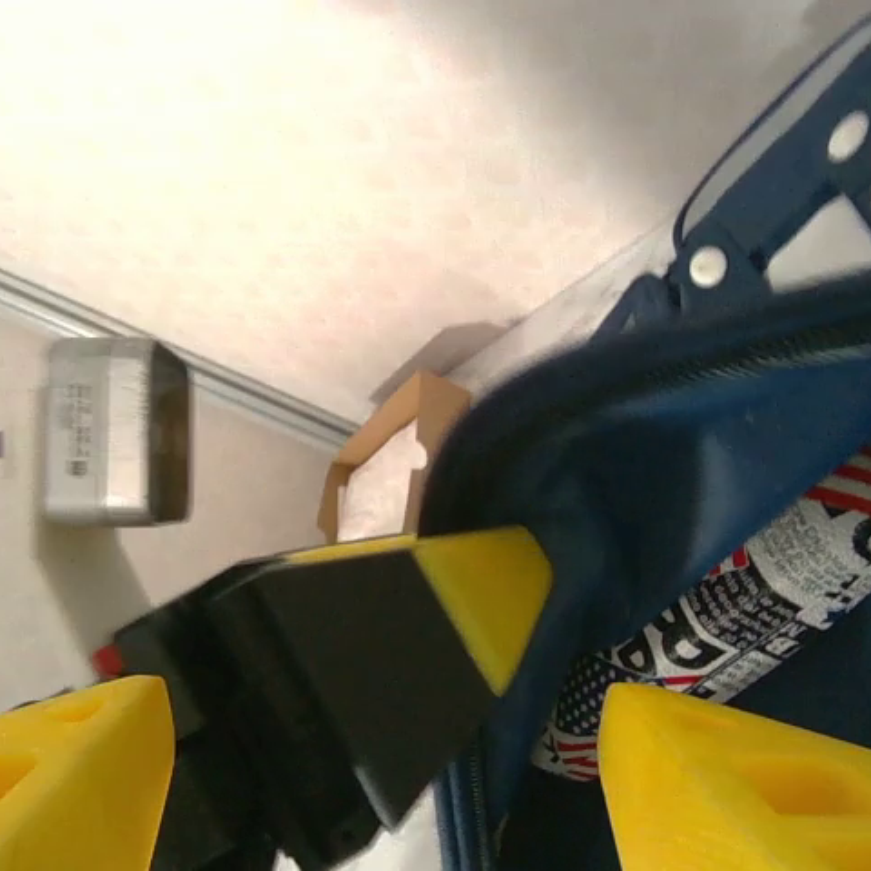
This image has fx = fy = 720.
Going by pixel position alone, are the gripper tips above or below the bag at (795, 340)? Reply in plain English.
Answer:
In the photo, the gripper tips are below the bag at (795, 340).
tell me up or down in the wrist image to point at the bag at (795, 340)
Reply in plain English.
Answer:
For the jaws to point directly at the bag, the camera frame direction is up.
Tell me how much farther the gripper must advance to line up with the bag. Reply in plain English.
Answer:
To be level with the bag, the gripper must still advance 49 millimeters.
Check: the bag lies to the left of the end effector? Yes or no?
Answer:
no
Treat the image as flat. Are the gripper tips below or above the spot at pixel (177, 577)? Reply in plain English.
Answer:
In the image, the gripper tips are below the spot at pixel (177, 577).
